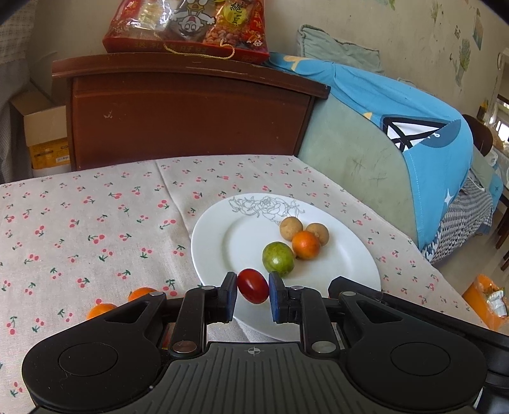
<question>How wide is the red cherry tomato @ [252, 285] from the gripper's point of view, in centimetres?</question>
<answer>About 1.7 centimetres.</answer>
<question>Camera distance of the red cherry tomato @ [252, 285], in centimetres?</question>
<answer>Somewhere near 13.7 centimetres.</answer>
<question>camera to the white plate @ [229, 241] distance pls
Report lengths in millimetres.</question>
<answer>Roughly 234 millimetres.</answer>
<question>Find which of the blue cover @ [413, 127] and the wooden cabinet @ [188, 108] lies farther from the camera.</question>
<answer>I'd go with the wooden cabinet.</answer>
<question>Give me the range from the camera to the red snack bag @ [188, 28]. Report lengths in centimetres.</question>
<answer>Looks like 37.6 centimetres.</answer>
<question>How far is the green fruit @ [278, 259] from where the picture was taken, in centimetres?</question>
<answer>Roughly 20.4 centimetres from the viewpoint.</answer>
